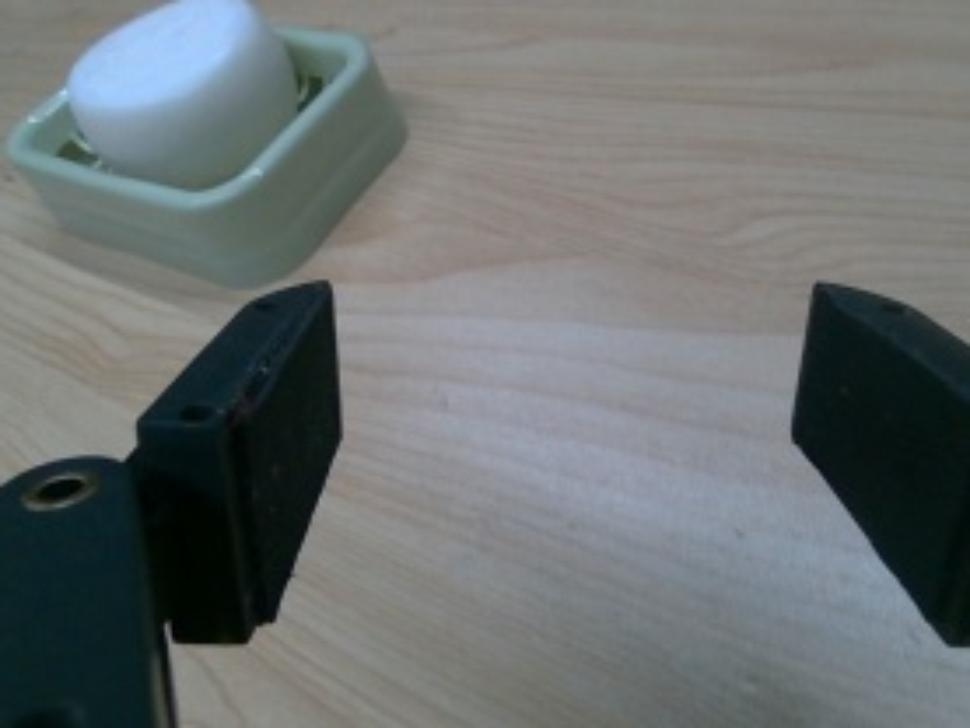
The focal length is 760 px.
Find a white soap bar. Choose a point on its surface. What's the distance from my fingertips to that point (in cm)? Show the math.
Where the fingertips would meet: pixel (566, 352), depth ~ 11.2 cm
White soap bar: pixel (180, 89), depth ~ 21.7 cm
Forward = object depth - fingertip depth = 21.7 - 11.2 = 10.5 cm
Right of the fingertips ~ -10.2 cm
Down from the fingertips ~ -6.9 cm
Total distance = sqrt(forward**2 + right**2 + down**2) = sqrt(10.5**2 + (-10.2)**2 + (-6.9)**2) = 16.2 cm
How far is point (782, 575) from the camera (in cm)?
14.3
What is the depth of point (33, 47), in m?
0.39
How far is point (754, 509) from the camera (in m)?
0.15
